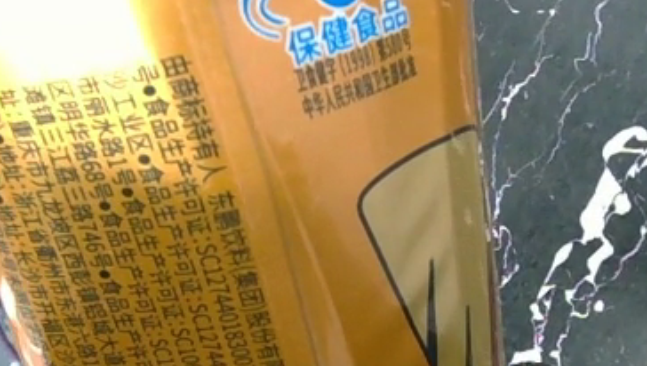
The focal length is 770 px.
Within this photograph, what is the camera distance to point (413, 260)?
0.08 m

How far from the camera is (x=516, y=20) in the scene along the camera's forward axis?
1.134 ft

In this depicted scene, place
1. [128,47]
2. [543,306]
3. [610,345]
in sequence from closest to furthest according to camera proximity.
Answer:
1. [128,47]
2. [610,345]
3. [543,306]

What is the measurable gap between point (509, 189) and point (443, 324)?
26.7 cm

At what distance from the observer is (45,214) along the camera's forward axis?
0.247 ft

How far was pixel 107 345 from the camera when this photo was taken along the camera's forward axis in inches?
3.10

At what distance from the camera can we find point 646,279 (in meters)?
0.30

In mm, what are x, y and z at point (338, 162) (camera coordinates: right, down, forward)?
(2, -2, 75)

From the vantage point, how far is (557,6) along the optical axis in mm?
334

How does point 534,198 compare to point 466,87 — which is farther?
point 534,198

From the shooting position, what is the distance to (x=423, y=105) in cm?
7.8

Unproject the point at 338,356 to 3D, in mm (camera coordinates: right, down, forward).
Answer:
(2, 18, 78)

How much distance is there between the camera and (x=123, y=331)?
0.08 meters

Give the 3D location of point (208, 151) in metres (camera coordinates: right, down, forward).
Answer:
(-0.010, -0.003, 0.071)

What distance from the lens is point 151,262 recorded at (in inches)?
2.91

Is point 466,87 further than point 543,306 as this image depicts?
No

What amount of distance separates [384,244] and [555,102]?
271mm

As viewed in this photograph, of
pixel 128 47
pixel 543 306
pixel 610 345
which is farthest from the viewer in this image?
pixel 543 306

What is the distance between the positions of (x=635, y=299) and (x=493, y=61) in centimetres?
12.3

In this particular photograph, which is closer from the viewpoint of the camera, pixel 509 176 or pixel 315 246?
pixel 315 246

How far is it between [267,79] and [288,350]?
2.7cm

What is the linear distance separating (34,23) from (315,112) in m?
0.03
